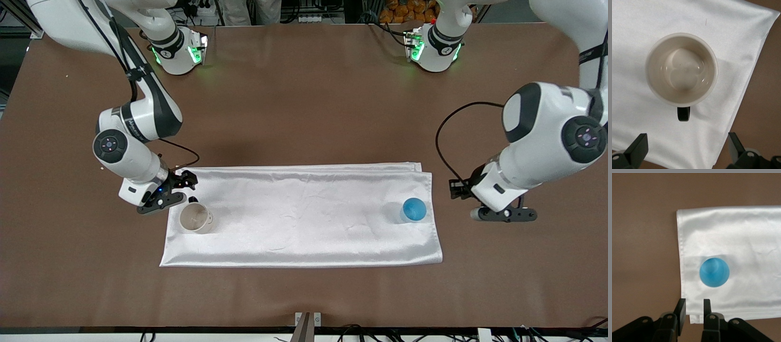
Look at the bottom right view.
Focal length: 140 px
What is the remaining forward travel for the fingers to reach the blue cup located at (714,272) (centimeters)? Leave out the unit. 24.9
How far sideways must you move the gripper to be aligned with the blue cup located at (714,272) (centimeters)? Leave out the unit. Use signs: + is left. -4.6
